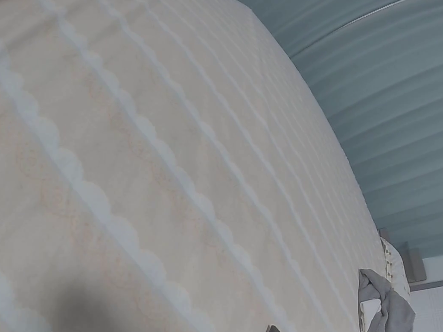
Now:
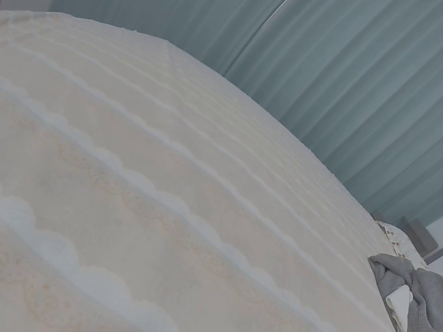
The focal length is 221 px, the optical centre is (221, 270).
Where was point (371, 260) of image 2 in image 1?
[360, 271]
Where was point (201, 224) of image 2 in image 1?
[275, 228]
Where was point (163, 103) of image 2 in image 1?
[258, 114]
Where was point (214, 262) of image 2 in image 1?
[278, 253]
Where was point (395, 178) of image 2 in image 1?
[412, 206]
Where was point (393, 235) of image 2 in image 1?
[390, 256]
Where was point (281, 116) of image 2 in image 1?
[331, 114]
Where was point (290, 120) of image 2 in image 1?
[338, 120]
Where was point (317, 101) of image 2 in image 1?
[369, 113]
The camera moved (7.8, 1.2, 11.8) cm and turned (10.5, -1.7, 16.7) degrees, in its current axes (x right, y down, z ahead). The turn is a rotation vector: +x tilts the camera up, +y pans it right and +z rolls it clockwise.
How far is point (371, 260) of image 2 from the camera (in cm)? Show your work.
Match in image 1: (360, 271)
Lens distortion: too large to triangulate
Depth by eye ≈ 43.5 cm
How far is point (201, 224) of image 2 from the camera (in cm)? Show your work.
Match in image 1: (275, 228)
Lens distortion: small
Without the rotation = (275, 228) rotated by (-10.5, 1.7, -16.7) degrees = (272, 254)
Disparity in x = 272 − 201 = 71 px
Pixels from centre = 272 − 221 = 51 px
Depth = (focal length × move right − pixels from centre × move ahead) ÷ disparity = (221 × 7.8 − 51 × 11.8) ÷ 71 = (1723.8 − 601.8) ÷ 71 = 1122 ÷ 71 = 15.8 cm
